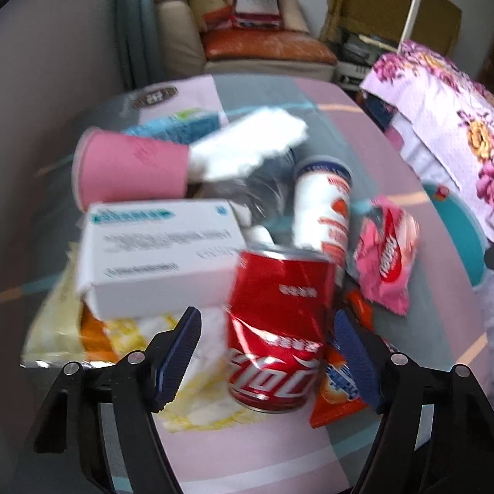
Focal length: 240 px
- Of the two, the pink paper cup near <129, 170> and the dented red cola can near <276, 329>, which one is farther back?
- The pink paper cup is farther.
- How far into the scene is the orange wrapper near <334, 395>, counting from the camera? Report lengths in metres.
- Estimated at 0.126 m.
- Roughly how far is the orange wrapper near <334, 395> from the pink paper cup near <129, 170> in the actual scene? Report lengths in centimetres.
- Around 20.2 cm.
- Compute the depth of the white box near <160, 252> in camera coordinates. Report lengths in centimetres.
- I'd estimate 13.1 cm.
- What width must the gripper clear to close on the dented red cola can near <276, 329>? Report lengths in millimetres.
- 56 mm, roughly.
